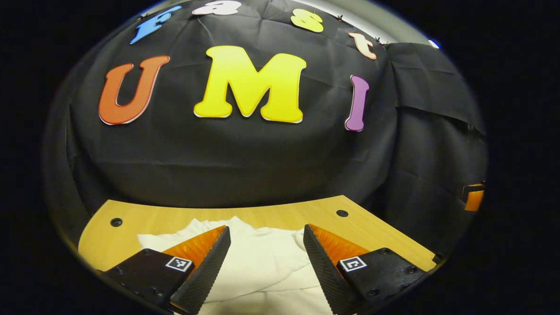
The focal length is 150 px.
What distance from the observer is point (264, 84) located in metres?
0.42

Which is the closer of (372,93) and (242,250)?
(242,250)

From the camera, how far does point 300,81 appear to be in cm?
46.5

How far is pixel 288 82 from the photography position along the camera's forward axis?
0.45 m

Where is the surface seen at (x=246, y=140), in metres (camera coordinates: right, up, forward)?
(-0.102, 0.060, 0.447)

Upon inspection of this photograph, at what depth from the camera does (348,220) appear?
0.45 m

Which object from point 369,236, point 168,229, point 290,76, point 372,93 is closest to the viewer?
point 168,229

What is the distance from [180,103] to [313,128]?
0.46 metres

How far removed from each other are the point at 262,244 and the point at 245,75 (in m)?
0.55

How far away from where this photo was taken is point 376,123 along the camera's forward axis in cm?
64.3

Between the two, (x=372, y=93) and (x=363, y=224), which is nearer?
(x=363, y=224)

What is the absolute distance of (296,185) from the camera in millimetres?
567

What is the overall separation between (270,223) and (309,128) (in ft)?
1.28

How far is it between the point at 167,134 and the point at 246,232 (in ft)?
1.31

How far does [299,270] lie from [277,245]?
10.7 centimetres

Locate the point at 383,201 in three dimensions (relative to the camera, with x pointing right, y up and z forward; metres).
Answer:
(0.611, -0.283, 0.695)

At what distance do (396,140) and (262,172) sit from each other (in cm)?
79.5

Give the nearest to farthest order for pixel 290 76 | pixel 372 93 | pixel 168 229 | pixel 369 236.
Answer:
pixel 168 229
pixel 369 236
pixel 290 76
pixel 372 93

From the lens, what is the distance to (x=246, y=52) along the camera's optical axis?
0.37 metres

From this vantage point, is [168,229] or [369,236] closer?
[168,229]

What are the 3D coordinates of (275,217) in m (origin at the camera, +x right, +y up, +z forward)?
(-0.013, -0.221, 0.449)

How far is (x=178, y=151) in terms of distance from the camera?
376mm

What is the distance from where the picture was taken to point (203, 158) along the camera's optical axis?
1.345ft
